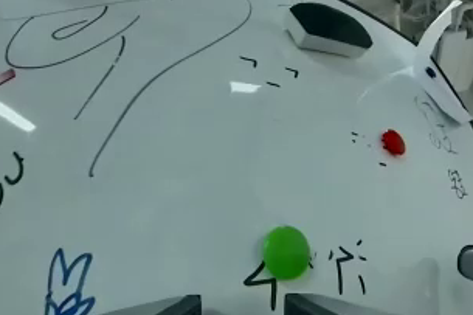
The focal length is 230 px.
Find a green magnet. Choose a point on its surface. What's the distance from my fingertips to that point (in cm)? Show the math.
Where the fingertips would meet: at (258, 289), depth ≈ 11.0 cm
Green magnet: at (286, 250), depth ≈ 12.5 cm
Ahead = object depth - fingertip depth = 12.5 - 11.0 = 1.5 cm
Right of the fingertips ≈ 1.6 cm
Down from the fingertips ≈ -1.6 cm
Distance = sqrt(ahead^2 + right^2 + down^2) = sqrt(1.5^2 + 1.6^2 + (-1.6)^2) = 2.7 cm
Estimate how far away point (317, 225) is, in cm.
14.9
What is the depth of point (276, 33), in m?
0.238
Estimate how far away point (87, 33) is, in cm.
15.4
